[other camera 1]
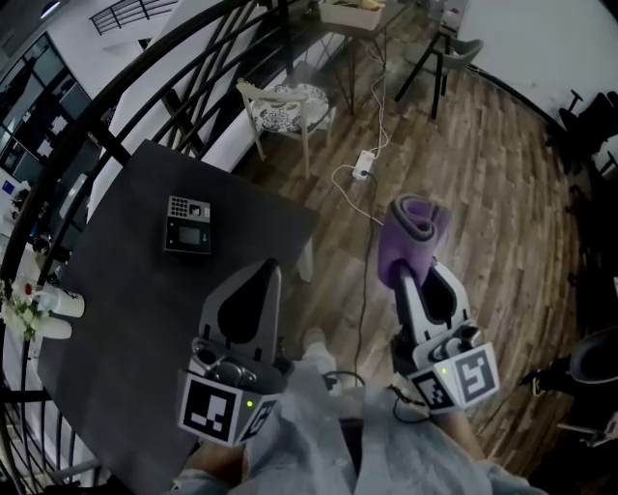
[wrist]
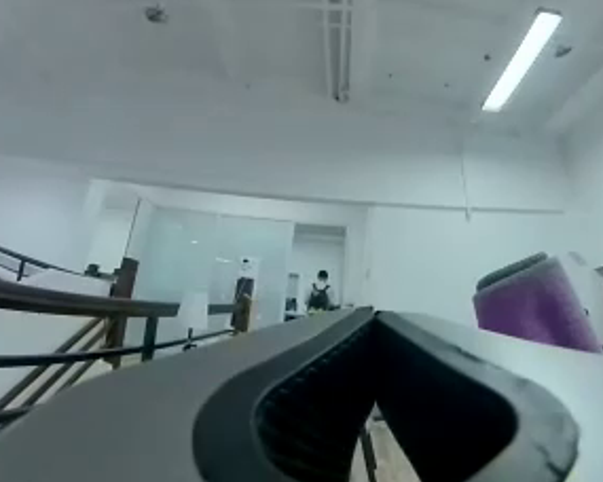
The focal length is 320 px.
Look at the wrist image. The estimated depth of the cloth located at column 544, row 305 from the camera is 0.17 m.
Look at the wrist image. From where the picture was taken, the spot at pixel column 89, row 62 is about 3.51 m away.
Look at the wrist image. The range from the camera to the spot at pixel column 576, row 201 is 2.87 m.
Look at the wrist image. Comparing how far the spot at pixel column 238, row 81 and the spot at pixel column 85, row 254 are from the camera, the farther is the spot at pixel column 85, row 254.
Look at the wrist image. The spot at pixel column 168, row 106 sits 3.59 m from the camera.
